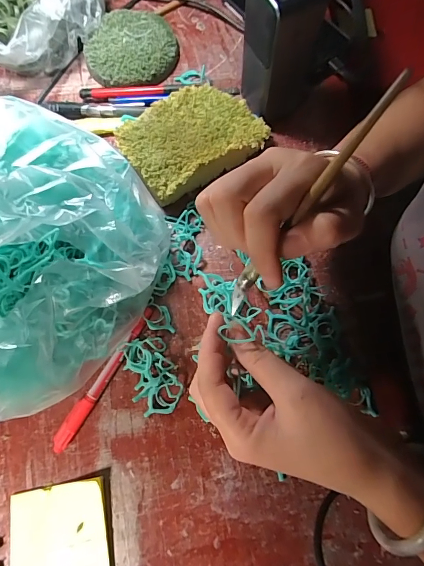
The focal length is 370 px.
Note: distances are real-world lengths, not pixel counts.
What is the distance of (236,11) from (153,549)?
0.57m

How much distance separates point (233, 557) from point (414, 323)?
0.23 m

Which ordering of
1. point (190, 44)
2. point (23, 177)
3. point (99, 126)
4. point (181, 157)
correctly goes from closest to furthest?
point (23, 177) < point (181, 157) < point (99, 126) < point (190, 44)

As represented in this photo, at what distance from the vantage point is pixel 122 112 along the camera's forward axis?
0.41m

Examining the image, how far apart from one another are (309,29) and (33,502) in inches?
18.24

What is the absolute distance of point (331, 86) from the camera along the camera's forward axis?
422mm

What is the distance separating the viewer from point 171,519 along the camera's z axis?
295 mm

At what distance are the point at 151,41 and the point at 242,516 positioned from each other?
48.7 cm

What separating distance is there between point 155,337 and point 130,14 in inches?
14.73

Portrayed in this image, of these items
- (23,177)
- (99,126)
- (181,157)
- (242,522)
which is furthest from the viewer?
(99,126)

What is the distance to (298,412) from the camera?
0.686 feet

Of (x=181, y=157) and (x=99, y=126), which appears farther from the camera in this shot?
(x=99, y=126)

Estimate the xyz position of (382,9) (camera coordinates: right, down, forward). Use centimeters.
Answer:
(35.2, -56.3, 75.4)

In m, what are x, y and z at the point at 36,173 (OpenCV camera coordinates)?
(-0.109, -0.067, 0.226)

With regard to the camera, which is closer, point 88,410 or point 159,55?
point 88,410

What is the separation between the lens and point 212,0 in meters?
0.46

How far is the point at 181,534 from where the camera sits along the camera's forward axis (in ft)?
0.96

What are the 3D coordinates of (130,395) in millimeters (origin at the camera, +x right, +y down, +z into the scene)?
(-72, 100, 326)

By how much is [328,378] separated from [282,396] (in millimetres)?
115

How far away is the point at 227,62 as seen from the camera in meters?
0.43

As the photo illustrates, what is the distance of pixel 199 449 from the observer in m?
0.31

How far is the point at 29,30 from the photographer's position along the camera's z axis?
380 millimetres

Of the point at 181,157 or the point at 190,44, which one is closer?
the point at 181,157
